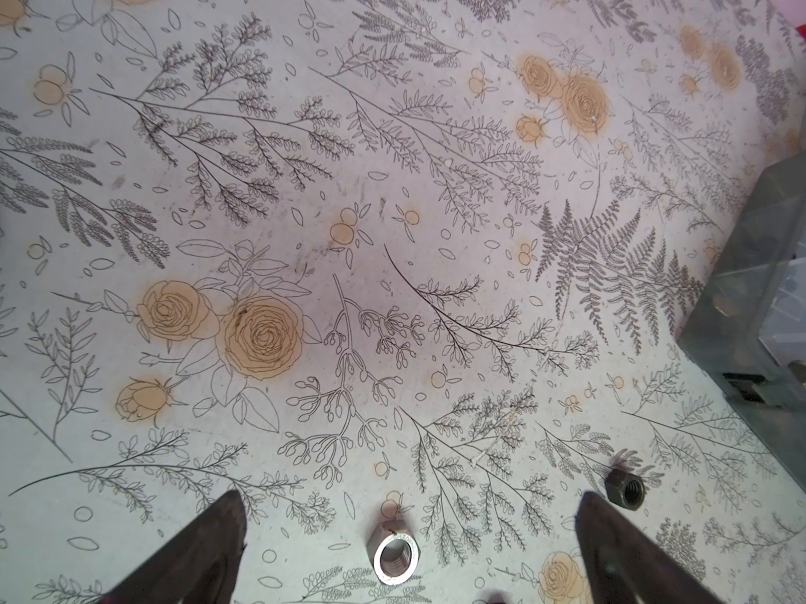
TCP to the silver hex nut at column 395, row 554, side/vertical/depth components?
A. left by 0.008 m; up by 0.092 m; forward by 0.044 m
B. left by 0.008 m; down by 0.092 m; forward by 0.044 m
Answer: B.
Relative to the hand, does the black hex nut at column 625, row 491 fall on the left or right?
A. right
B. left
Answer: A.
At what distance from the camera does the black hex nut at column 625, row 491 appear?
A. 0.226 m
B. 0.427 m
C. 0.120 m
Answer: A.
